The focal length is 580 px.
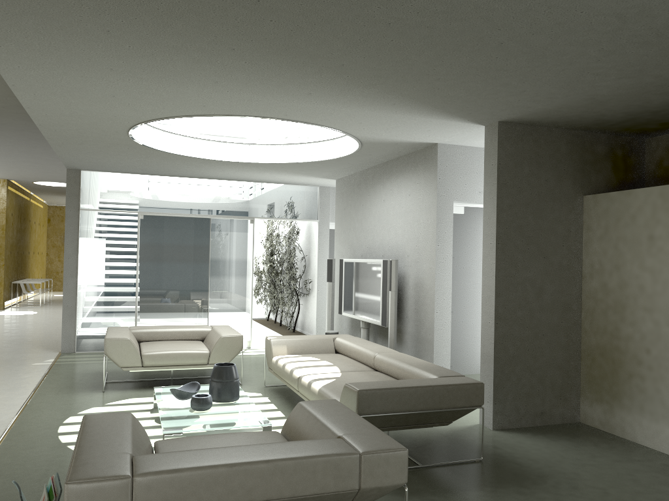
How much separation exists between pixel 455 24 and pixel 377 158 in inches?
158

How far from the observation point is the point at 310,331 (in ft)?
32.9

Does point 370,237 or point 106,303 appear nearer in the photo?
point 370,237

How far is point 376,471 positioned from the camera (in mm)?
2654

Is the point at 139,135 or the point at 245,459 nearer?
the point at 245,459

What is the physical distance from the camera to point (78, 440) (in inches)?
107

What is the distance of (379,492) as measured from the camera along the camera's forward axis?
2.70 metres

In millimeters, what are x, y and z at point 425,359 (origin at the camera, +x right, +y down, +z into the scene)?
(973, 1168, 6183)

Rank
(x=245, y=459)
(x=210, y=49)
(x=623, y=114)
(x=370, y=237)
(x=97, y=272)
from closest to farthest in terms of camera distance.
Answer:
1. (x=245, y=459)
2. (x=210, y=49)
3. (x=623, y=114)
4. (x=370, y=237)
5. (x=97, y=272)

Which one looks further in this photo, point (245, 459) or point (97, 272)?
point (97, 272)

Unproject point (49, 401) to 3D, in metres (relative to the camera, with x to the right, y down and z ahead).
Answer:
(-2.79, 1.48, 5.67)

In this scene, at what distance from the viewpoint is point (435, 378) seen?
4366mm

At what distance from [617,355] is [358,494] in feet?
10.7

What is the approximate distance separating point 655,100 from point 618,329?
6.24 feet

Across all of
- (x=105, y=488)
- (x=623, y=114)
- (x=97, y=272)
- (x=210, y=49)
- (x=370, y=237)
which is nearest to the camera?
(x=105, y=488)

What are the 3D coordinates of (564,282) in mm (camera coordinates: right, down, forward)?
(2110, 290, 5308)

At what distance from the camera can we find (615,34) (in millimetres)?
3127

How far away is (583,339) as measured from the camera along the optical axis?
5336 mm

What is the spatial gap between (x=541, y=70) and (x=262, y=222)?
1058cm

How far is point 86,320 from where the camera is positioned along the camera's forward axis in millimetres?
8573

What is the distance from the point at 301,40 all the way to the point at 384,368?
3.04 metres

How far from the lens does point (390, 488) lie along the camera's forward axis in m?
2.70

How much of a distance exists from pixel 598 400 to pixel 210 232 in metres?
6.09
